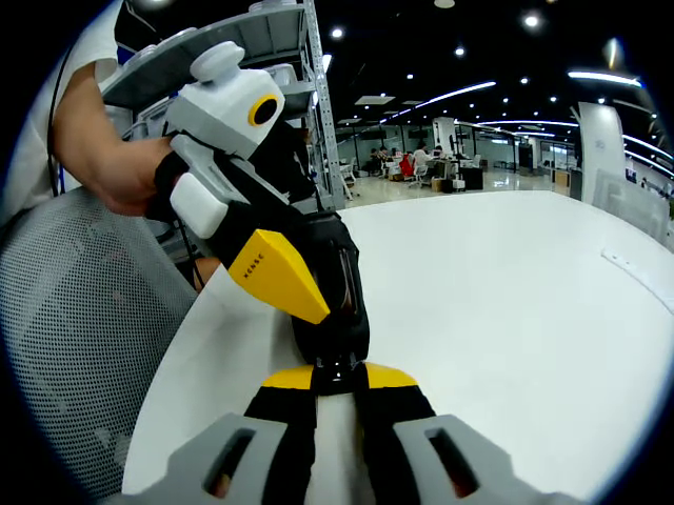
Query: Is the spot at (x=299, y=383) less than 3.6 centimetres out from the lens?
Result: No.
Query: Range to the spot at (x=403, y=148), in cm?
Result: It's about 549.7 centimetres away.
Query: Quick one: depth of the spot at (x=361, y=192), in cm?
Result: Estimated at 465.5 centimetres.
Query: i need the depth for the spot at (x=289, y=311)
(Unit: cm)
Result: 9.7 centimetres from the camera.
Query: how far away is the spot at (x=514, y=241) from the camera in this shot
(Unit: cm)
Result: Approximately 24.7 centimetres.
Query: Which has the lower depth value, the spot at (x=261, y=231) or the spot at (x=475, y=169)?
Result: The spot at (x=261, y=231) is in front.
